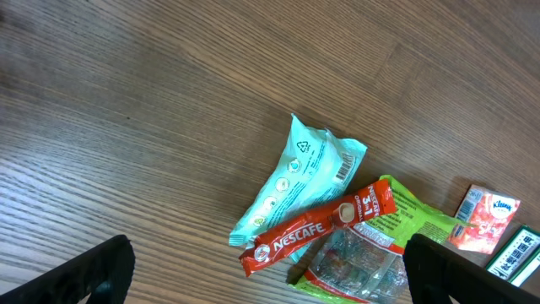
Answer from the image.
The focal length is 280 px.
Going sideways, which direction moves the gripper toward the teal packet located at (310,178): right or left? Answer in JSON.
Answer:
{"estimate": "right"}
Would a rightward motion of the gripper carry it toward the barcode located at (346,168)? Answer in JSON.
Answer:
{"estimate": true}
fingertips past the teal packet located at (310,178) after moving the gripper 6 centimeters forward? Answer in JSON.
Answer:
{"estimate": false}
